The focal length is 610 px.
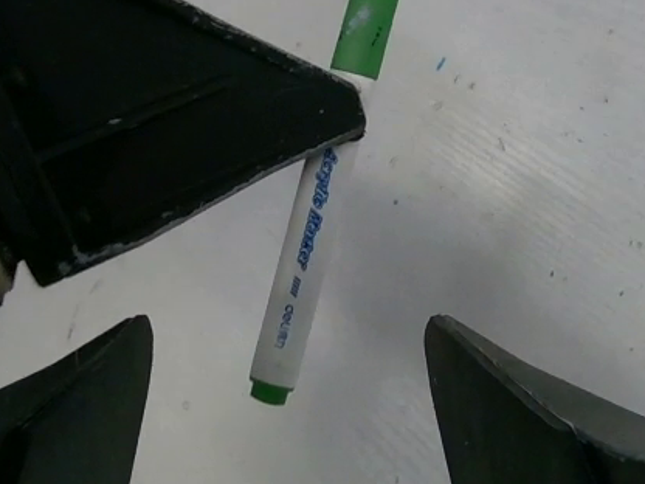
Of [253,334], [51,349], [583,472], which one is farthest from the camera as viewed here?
[51,349]

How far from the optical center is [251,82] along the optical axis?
0.453ft

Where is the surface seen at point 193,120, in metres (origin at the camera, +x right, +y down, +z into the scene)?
(-0.028, -0.027, 0.132)

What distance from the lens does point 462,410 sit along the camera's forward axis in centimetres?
12.1

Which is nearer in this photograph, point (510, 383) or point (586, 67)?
point (510, 383)

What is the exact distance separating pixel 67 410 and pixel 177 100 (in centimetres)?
6.8

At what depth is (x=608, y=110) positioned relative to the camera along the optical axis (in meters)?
0.233

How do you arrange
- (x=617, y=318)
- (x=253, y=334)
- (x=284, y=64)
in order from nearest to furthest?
1. (x=284, y=64)
2. (x=617, y=318)
3. (x=253, y=334)

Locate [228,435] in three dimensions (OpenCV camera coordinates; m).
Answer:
(-0.044, 0.091, 0.286)

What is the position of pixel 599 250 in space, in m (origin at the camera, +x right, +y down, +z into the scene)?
(0.100, 0.003, 0.226)

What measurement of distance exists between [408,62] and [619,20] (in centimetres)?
8.5

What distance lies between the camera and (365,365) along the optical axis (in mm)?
260

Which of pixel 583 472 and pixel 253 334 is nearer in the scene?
pixel 583 472

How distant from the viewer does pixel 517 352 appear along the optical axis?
23.3 centimetres

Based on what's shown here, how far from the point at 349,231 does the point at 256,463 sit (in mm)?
113

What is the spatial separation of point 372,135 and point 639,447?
8.51 inches

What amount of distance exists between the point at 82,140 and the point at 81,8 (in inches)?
1.04

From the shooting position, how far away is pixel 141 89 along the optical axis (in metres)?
0.125

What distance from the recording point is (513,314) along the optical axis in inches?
9.28

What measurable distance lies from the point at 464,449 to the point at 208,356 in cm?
19.8

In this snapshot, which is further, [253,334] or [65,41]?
[253,334]

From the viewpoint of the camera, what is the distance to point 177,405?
302mm

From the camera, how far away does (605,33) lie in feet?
0.781
